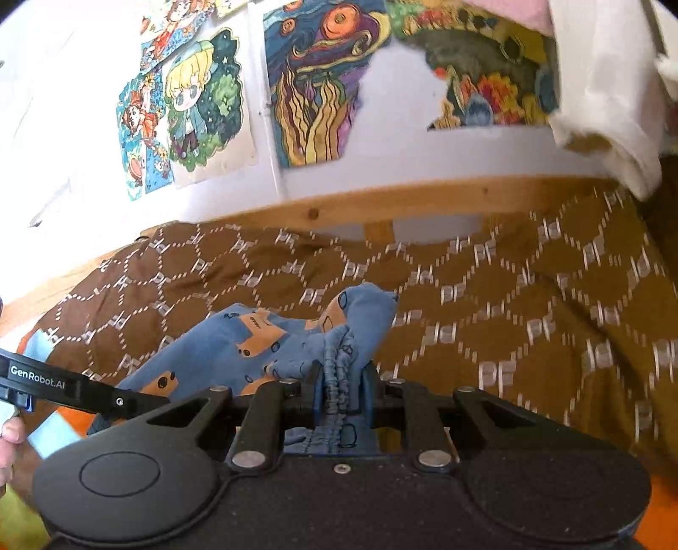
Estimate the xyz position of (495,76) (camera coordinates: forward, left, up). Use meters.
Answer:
(0.383, -0.246, 0.351)

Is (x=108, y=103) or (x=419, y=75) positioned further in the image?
(x=108, y=103)

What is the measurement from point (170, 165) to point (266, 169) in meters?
0.291

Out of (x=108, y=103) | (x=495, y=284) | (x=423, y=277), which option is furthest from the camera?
(x=108, y=103)

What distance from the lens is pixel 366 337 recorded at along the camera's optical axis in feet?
0.445

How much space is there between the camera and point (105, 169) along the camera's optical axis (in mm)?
756

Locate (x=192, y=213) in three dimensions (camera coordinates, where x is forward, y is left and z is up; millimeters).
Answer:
(685, 365, 189)

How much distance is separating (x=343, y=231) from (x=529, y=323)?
33.3cm

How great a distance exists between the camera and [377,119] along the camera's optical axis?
0.482 meters

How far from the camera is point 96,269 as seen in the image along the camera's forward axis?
428 mm

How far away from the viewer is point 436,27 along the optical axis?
37.2 cm

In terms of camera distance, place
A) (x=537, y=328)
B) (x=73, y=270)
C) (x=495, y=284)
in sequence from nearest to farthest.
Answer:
(x=537, y=328), (x=495, y=284), (x=73, y=270)

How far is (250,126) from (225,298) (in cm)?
36.1

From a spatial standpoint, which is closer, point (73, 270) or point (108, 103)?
point (73, 270)

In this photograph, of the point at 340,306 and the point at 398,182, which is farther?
the point at 398,182

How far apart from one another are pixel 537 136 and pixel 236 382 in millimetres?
538

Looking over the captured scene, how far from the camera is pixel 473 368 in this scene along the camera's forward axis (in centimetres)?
24.2

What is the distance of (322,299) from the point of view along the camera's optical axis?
43.6cm

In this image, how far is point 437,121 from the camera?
17.75 inches

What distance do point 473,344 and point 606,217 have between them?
0.205m

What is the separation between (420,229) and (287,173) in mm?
279

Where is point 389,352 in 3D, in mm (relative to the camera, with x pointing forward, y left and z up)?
(291, -42, -57)

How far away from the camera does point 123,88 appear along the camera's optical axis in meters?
0.616
